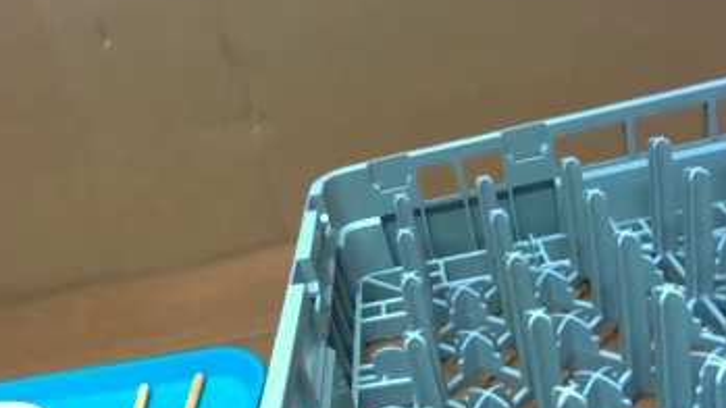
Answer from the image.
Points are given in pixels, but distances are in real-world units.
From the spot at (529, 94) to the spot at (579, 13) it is 0.071 m.
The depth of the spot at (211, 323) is 0.530 m.
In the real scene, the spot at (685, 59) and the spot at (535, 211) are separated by 0.192 m, point to point.
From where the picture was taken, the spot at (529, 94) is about 0.574 m away.
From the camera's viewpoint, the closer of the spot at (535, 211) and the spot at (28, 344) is the spot at (535, 211).
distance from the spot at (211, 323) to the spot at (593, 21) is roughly 0.383 m
